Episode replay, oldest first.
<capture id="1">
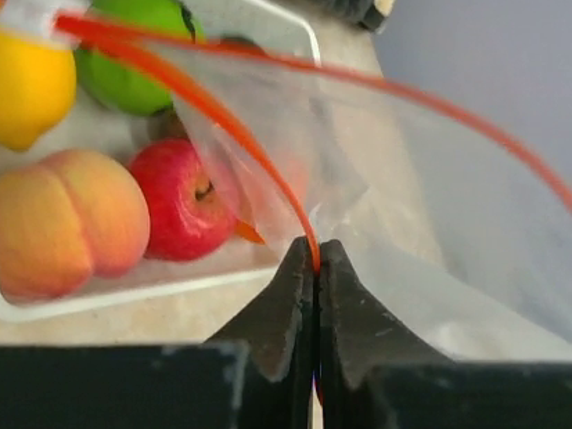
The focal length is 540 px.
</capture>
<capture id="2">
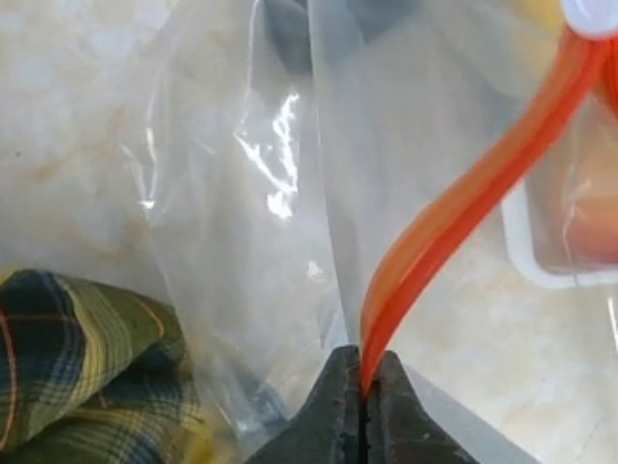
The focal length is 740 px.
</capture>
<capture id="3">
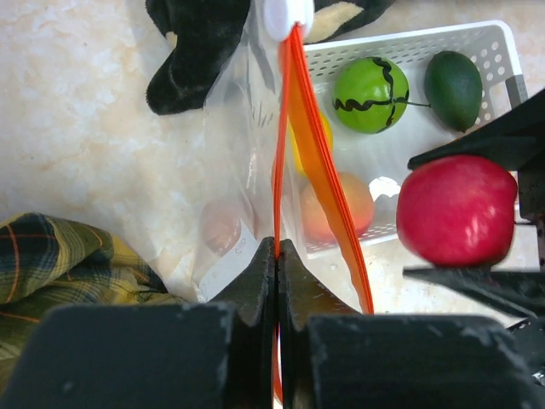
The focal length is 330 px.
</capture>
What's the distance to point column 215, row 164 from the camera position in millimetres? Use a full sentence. Point column 215, row 164 lies at roughly 390 mm from the camera.
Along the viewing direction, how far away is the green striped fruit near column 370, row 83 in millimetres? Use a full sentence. The z-distance from the camera to the green striped fruit near column 370, row 83 is 345 mm.
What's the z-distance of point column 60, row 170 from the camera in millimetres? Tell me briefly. The depth at point column 60, row 170 is 371 mm.
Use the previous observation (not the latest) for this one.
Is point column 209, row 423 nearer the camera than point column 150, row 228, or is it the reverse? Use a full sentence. Checking point column 209, row 423 against point column 150, row 228, the one with less depth is point column 209, row 423.
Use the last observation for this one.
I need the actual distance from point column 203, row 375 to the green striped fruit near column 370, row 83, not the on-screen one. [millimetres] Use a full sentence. distance from point column 203, row 375 to the green striped fruit near column 370, row 83 is roughly 361 mm
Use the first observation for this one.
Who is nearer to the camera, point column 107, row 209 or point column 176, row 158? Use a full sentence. Depth-wise, of point column 107, row 209 and point column 176, row 158, the nearer is point column 107, row 209.
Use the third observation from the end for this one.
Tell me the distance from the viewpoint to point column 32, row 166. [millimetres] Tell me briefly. The depth of point column 32, row 166 is 272 mm.
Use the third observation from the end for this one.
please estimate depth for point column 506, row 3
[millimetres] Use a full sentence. Point column 506, row 3 lies at roughly 707 mm from the camera.
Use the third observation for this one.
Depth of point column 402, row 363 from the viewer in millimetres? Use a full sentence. The distance between the lens and point column 402, row 363 is 30 mm.
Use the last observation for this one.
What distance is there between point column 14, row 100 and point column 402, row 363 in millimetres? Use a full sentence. The distance from point column 14, row 100 to point column 402, row 363 is 475 mm.
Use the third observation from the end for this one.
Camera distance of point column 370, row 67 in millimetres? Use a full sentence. The distance from the camera to point column 370, row 67 is 747 mm.
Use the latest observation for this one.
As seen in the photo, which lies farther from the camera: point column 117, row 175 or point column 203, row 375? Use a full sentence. In terms of distance to the camera, between point column 117, row 175 and point column 203, row 375 the larger belongs to point column 117, row 175.
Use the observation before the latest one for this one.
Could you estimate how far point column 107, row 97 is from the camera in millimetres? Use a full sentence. The z-distance from the camera to point column 107, row 97 is 413 mm.
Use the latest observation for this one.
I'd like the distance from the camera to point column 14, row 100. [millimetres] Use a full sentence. Point column 14, row 100 appears at a camera distance of 369 mm.
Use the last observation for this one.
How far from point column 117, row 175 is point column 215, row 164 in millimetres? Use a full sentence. Point column 215, row 164 and point column 117, row 175 are 113 mm apart.
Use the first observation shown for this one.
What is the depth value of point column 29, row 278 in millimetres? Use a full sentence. In camera coordinates, point column 29, row 278 has a depth of 255 mm.
